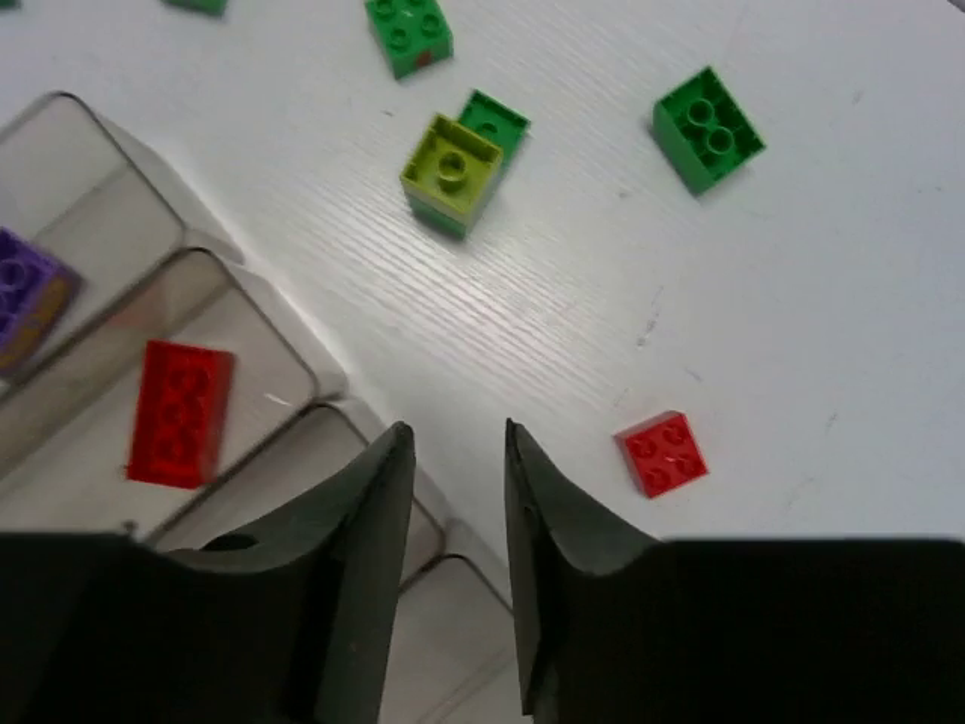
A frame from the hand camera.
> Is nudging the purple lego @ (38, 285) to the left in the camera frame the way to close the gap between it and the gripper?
no
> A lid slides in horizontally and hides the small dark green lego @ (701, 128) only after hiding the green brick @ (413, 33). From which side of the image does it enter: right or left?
left
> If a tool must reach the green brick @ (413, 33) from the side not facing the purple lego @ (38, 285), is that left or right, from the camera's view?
right
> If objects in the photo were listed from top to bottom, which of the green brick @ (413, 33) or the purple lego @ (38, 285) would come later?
the purple lego
